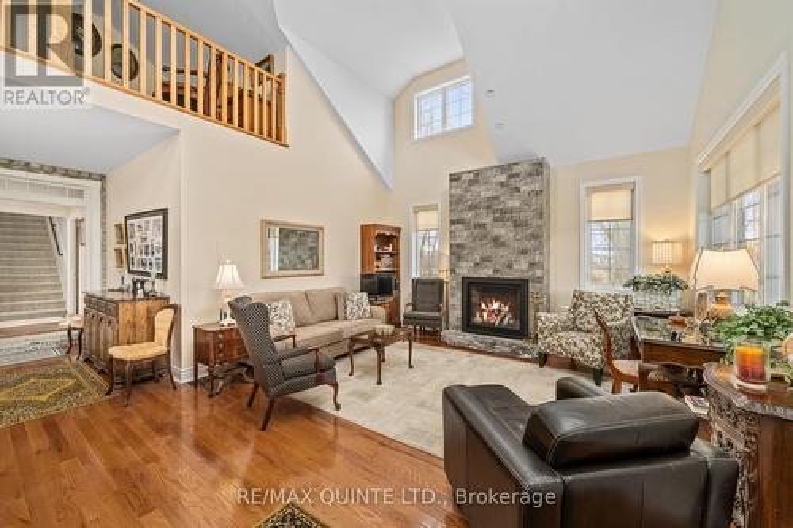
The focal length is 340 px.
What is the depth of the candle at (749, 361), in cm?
143.0
